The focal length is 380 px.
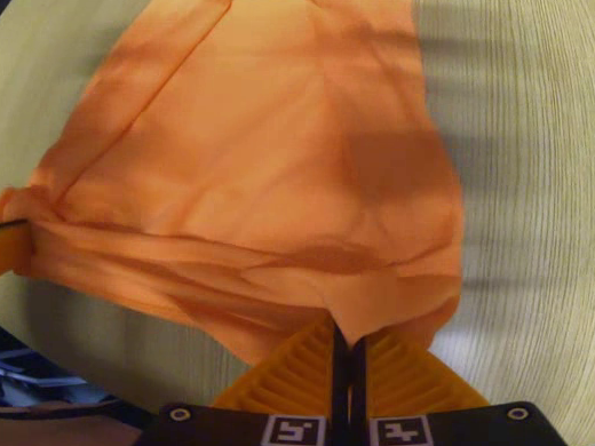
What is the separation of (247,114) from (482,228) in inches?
5.54

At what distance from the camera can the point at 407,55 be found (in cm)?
18.0

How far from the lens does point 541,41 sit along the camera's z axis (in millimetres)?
163

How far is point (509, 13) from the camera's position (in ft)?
0.561

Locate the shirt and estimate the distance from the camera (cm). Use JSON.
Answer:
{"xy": [272, 135], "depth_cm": 18.6}

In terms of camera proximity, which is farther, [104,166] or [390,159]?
[104,166]

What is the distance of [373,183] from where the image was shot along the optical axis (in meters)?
0.168

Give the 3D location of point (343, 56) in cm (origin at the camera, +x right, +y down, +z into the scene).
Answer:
(2.5, -10.6, 18.6)

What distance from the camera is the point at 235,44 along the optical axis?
0.203 meters

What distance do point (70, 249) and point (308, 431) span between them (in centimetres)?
19.1

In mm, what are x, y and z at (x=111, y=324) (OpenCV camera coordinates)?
(-121, 78, 209)

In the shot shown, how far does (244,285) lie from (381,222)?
0.073m

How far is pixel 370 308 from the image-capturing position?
0.486 feet

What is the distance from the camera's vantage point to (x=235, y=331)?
0.566 ft

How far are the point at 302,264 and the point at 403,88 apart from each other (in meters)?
0.115

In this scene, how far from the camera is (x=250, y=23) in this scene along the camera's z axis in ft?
0.668

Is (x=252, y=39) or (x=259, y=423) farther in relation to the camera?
(x=252, y=39)

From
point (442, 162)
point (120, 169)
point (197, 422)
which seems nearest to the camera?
point (197, 422)
